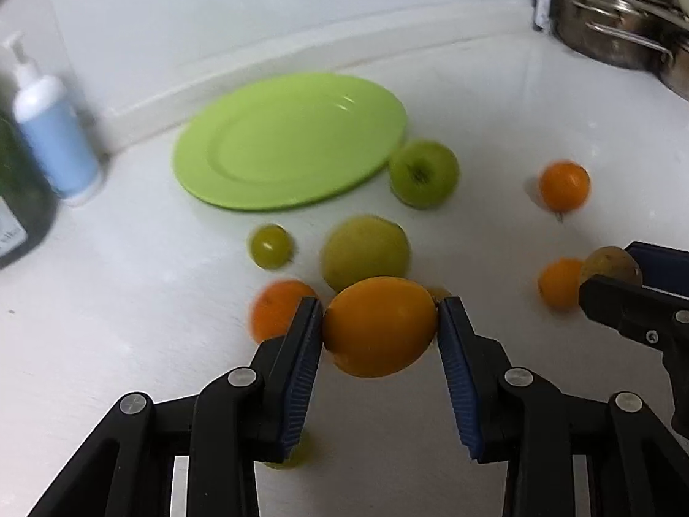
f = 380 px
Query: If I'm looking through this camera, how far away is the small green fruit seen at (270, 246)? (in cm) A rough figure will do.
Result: 23 cm
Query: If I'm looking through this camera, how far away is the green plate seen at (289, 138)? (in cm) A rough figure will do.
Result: 34 cm
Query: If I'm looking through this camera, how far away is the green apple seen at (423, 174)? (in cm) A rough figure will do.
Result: 25 cm
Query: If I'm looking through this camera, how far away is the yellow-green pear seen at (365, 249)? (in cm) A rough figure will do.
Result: 19 cm
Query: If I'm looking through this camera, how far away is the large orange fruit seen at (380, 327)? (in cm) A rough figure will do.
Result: 11 cm
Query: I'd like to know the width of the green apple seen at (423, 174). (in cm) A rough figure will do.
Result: 5 cm
